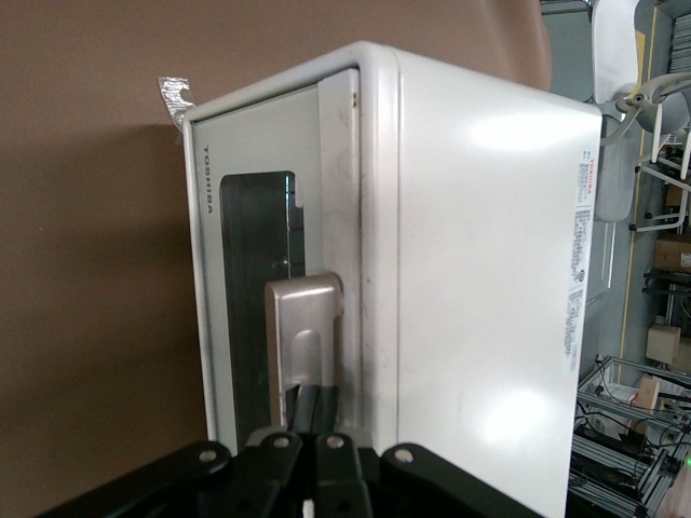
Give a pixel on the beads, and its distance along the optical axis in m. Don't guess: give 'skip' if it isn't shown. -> skip
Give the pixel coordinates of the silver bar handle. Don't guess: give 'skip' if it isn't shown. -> <305, 324>
